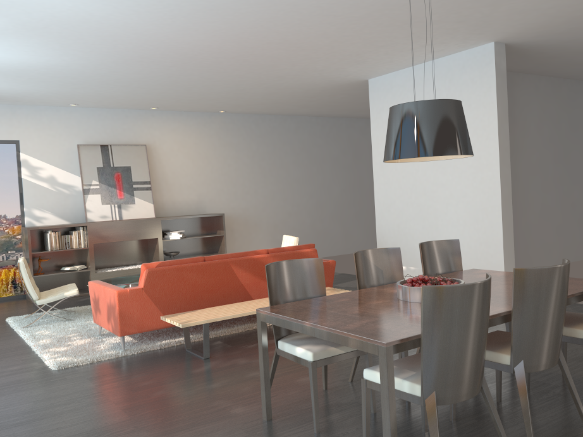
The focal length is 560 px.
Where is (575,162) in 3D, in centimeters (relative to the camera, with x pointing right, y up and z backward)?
(491, 97, -978)

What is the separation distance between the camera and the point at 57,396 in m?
4.22

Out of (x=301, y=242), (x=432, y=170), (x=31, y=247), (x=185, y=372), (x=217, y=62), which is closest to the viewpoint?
(x=185, y=372)

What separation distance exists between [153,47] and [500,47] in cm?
416

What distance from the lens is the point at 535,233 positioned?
912 cm

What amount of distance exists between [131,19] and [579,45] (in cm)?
562

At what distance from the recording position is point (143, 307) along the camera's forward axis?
17.4 ft

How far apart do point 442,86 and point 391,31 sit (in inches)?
67.2

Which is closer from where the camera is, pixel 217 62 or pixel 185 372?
pixel 185 372

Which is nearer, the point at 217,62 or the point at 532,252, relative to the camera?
the point at 217,62

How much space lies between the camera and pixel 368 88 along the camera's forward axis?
9.39 meters

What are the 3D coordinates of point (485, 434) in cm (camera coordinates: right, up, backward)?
(110, -123, -321)

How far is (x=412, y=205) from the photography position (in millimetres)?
8109

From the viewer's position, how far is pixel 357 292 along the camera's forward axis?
3937 millimetres

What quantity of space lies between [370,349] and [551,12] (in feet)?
15.5

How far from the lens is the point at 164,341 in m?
5.57

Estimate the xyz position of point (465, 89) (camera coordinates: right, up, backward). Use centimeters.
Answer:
(224, 165, -722)

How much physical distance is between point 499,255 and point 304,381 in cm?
375

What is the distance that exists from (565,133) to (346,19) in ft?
19.0

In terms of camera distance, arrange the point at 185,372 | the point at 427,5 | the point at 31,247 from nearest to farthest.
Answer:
the point at 185,372
the point at 427,5
the point at 31,247

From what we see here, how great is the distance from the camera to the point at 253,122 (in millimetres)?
11556

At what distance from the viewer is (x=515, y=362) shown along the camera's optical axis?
3051 mm

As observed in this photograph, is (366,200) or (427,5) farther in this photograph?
(366,200)
